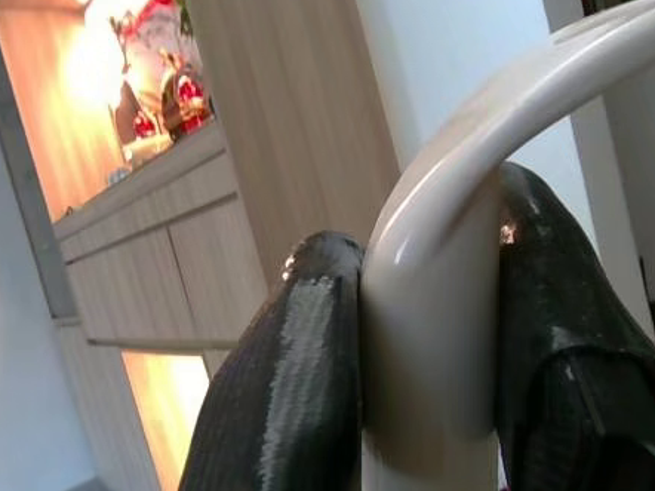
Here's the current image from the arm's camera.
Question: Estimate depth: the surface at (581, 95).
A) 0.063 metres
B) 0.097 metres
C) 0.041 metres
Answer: A

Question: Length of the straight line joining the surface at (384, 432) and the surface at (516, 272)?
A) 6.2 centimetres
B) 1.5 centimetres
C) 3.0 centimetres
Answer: C

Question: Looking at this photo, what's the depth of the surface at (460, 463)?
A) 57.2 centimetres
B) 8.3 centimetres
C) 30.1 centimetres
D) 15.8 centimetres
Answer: B

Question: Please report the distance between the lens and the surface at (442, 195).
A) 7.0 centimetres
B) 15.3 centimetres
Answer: A

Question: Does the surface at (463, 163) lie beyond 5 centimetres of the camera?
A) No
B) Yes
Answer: B

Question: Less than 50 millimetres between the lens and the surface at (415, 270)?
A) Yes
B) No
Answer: B

